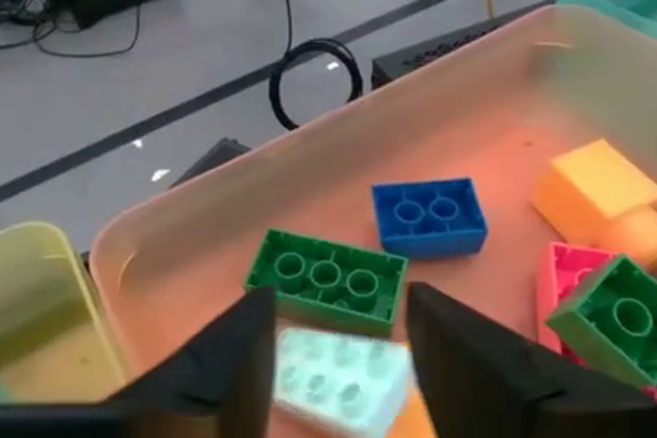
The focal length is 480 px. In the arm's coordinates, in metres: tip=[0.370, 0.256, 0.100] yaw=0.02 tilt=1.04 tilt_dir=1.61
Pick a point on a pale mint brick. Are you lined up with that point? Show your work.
Pale mint brick: at (334, 378)
Going straight down, the gripper lands at: (332, 399)
Gap right in the image ≈ 0.001 m
Gap up in the image ≈ 0.009 m
Image right, in the arm's axes = (cos(yaw), sin(yaw)) = (cos(0.02), sin(0.02)) = (1.000, 0.020)
Image up, in the arm's axes = (-sin(yaw), cos(yaw)) = (-0.020, 1.000)
Move = gap right * image right + gap up * image up = 0.001 * (1.000, 0.020) + 0.009 * (-0.020, 1.000) = (0.001, 0.009) m
Target = tip + move = (0.370, 0.256) + (0.001, 0.009) = (0.371, 0.265) m
Length of the move = sqrt(0.001^2 + 0.009^2) = 0.009 m
Lined up (within 0.02 m)? 0.009 < 0.02, so yes
